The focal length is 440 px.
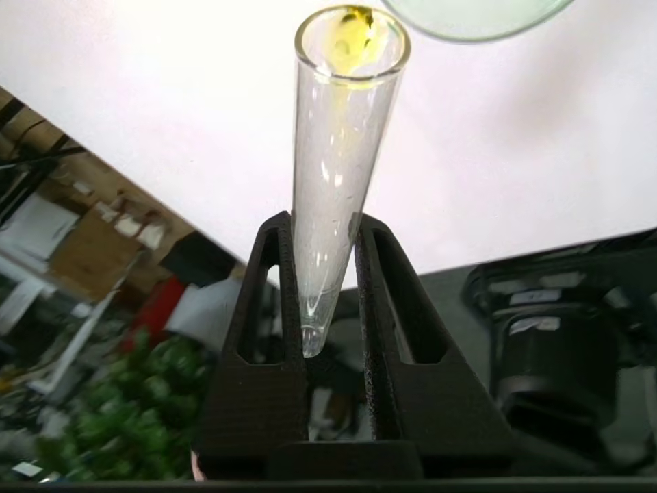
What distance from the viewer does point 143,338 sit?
2.289m

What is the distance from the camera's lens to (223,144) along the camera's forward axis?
0.370 meters

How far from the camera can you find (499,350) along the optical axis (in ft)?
1.299

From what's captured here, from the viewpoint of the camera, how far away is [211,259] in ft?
7.491

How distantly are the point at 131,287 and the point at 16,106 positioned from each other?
240.8cm

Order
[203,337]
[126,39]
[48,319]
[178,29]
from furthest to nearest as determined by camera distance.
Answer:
[48,319] > [203,337] > [126,39] > [178,29]

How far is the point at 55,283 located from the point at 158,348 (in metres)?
0.632

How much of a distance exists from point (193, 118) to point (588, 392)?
1.206 ft

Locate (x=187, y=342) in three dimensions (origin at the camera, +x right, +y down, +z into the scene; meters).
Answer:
(-0.734, 0.499, 2.233)

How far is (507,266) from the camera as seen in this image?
0.382 metres

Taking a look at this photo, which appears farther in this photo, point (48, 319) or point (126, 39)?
point (48, 319)

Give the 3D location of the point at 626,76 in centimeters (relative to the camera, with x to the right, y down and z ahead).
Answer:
(14.3, -8.2, 22.5)

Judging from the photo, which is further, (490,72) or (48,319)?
(48,319)

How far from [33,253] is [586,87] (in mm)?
2583

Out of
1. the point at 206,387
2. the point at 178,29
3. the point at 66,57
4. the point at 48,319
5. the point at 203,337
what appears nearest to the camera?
the point at 178,29

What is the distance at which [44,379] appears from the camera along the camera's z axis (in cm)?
235.6

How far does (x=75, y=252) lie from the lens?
84.60 inches

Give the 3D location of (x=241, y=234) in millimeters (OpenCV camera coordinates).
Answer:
(-98, -13, 490)

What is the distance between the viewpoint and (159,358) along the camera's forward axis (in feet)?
7.009

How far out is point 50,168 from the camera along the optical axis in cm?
222.0

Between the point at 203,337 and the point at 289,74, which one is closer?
the point at 289,74

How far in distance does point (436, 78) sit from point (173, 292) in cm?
250.9

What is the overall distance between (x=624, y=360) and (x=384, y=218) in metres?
0.226
